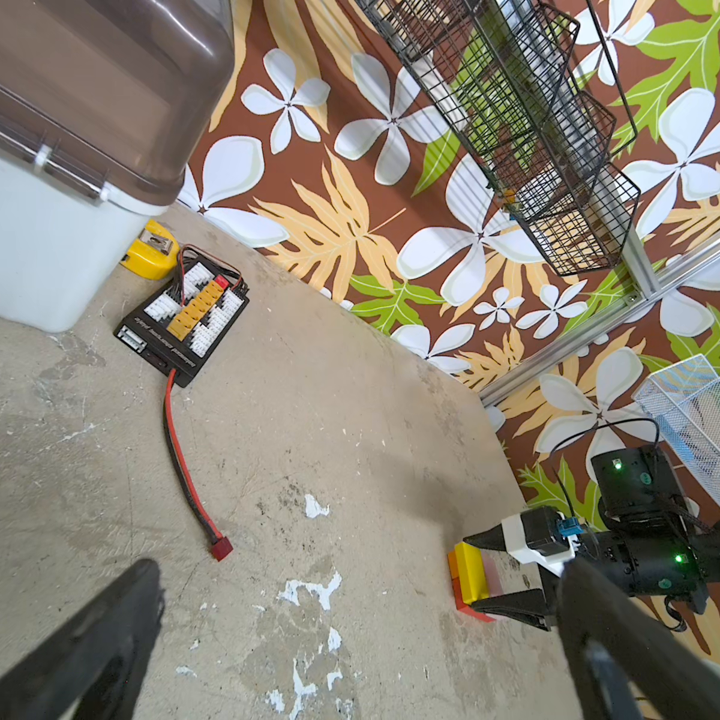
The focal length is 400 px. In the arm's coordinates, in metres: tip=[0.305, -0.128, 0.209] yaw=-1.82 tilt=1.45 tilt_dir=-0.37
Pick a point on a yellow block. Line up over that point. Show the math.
Yellow block: at (474, 569)
Where the gripper would land: below the image
Offset right in the image ~ 0.348 m
Offset up in the image ~ 0.190 m
Image right, in the arm's axes = (cos(yaw), sin(yaw)) = (cos(-1.82), sin(-1.82)) = (-0.247, -0.969)
Image up, in the arm's axes = (-sin(yaw), cos(yaw)) = (0.969, -0.247)
Move = offset right * image right + offset up * image up = 0.348 * (-0.247, -0.969) + 0.190 * (0.969, -0.247) = (0.098, -0.384) m
New position = tip + move = (0.305, -0.128) + (0.098, -0.384) = (0.403, -0.512) m
Length of the move = sqrt(0.098**2 + (-0.384)**2) = 0.396 m
Lined up before the move (within 0.02 m)? 0.396 >= 0.02, so no
